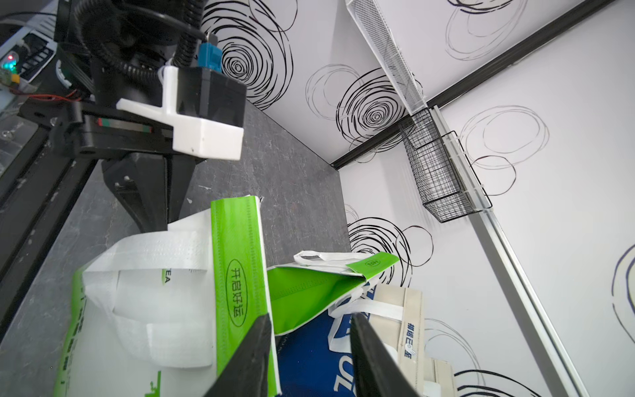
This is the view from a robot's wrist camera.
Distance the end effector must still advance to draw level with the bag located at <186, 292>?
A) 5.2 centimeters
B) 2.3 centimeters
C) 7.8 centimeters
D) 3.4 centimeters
A
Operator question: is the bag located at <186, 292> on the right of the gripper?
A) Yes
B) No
B
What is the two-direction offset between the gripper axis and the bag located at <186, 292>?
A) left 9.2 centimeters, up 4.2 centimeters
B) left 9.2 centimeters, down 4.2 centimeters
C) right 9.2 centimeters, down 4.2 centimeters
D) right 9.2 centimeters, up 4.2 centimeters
B
